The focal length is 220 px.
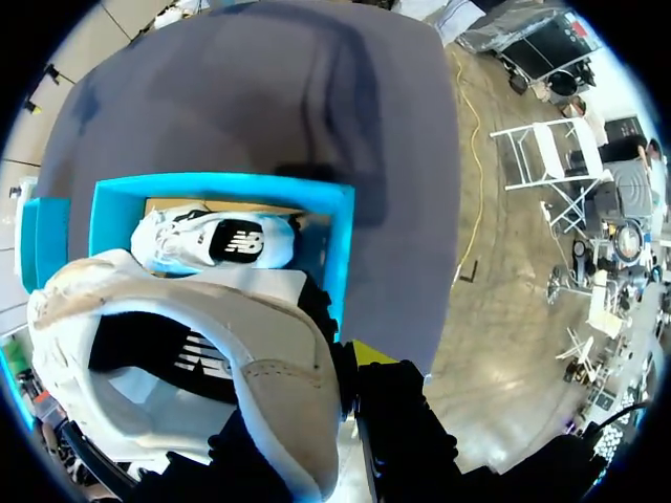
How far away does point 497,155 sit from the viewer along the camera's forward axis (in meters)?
1.21

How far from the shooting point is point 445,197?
1.191 ft

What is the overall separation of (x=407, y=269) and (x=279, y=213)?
0.23 m

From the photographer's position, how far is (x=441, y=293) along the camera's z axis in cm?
37.6

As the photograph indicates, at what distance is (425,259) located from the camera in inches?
14.40

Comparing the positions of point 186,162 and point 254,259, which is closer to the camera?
point 254,259

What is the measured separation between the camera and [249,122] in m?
0.32

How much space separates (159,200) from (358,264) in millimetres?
375

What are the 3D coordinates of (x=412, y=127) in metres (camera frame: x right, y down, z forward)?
(0.149, -0.244, 0.348)

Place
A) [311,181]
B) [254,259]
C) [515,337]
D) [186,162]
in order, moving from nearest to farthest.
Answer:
[311,181] < [254,259] < [186,162] < [515,337]

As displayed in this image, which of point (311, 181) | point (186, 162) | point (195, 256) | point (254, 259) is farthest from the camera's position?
point (186, 162)

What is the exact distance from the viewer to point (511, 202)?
1.25m

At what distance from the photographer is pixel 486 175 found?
3.956 feet

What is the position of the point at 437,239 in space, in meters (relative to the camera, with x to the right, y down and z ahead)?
(0.187, -0.031, 0.366)

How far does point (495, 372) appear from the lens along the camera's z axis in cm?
138.5

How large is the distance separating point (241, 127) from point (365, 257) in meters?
0.31

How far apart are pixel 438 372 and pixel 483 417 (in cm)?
122.2

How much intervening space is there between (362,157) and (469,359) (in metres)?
1.68

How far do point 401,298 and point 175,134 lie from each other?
0.53 metres

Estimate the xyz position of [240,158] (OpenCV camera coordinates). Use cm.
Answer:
(-15.5, -16.4, 32.1)

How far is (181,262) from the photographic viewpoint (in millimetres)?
224

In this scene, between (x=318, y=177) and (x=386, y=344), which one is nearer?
(x=318, y=177)

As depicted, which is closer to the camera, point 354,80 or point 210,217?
point 210,217
